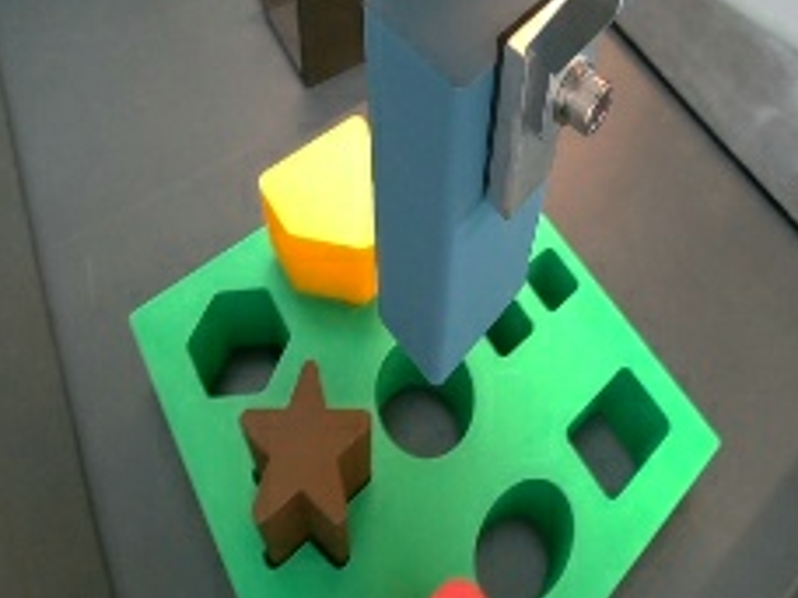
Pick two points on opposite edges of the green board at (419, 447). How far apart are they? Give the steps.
Real size ≈ 24.2 cm
Edge pixels: (211, 530), (653, 354)
Apparent size = √((653 - 211)² + (530 - 354)²) = 476 px
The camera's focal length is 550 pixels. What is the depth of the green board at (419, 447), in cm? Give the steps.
Distance = focal length × real size / apparent size = 550 × 24.2 / 476 = 28.0 cm
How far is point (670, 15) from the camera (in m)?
0.496
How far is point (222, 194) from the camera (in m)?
0.398
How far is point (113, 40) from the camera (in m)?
0.458
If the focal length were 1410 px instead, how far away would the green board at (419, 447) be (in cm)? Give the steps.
Distance = focal length × real size / apparent size = 1410 × 24.2 / 476 = 71.7 cm
